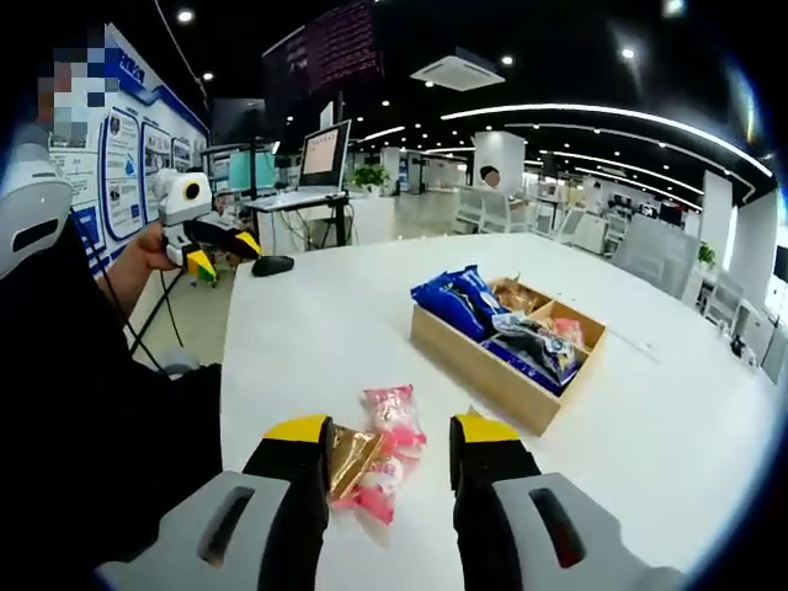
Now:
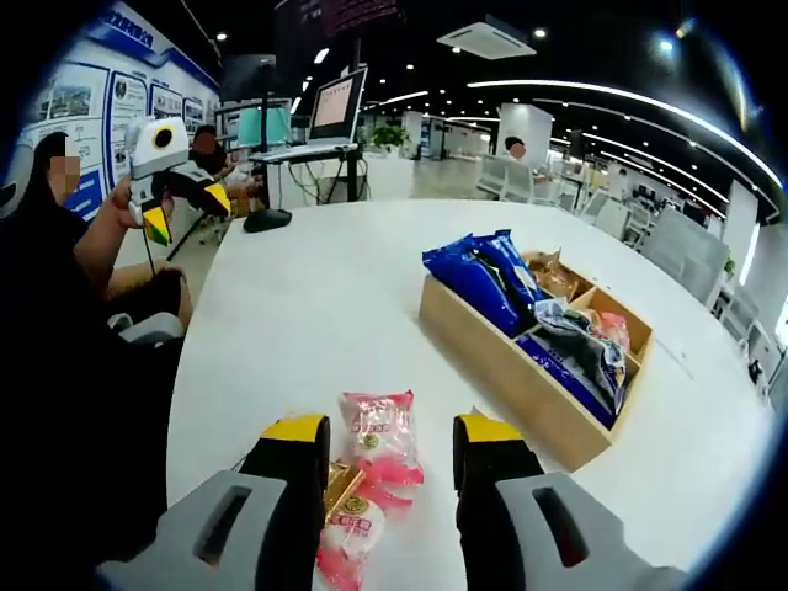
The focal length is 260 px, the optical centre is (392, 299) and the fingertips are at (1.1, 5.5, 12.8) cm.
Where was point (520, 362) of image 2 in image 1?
[487, 359]
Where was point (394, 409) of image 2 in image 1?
[401, 396]
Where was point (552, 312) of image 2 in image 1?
[509, 321]
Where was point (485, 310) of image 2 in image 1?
[460, 326]
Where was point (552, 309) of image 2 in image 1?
[509, 320]
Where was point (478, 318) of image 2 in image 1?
[455, 332]
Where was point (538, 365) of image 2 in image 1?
[501, 359]
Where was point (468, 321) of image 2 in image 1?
[448, 336]
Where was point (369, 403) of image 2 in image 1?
[382, 394]
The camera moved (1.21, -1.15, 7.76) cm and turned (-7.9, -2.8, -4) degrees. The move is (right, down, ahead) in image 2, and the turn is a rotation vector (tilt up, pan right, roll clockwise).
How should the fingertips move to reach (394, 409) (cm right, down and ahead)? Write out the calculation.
Same point in image 1: (401, 396)
Lens distortion: small
With the camera's turn undone = (401, 396) rotated by (7.9, 2.8, 4) degrees = (408, 358)
Disparity in y = 358 − 409 = -51 px
Pixels from centre = 358 − 299 = 59 px
Depth = (focal length × move down − pixels from centre × move ahead) / disparity = (260 × (-1.15) − 59 × 7.76) / (-51) = (-299 − 457.84) / (-51) = -756.84 / (-51) = 14.8 cm
Right of the camera ≈ 0.2 cm
Down from the camera ≈ 6.7 cm
Offset = (right, down, depth) − fingertips = (0.2, 6.7, 14.8) − (1.1, 5.5, 12.8) = (-0.9, 1.2, 2.0) cm
Between the fingers? no
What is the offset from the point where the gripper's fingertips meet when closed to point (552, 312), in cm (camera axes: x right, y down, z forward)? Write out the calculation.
Same point in image 1: (509, 321)
Lens distortion: too large to triangulate
Depth by eye ≈ 17.7 cm
Right of the camera ≈ 12.6 cm
Down from the camera ≈ 1.0 cm
Offset = (right, down, depth) − fingertips = (12.6, 1.0, 17.7) − (1.1, 5.5, 12.8) = (11.5, -4.5, 4.9) cm
Between the fingers? no
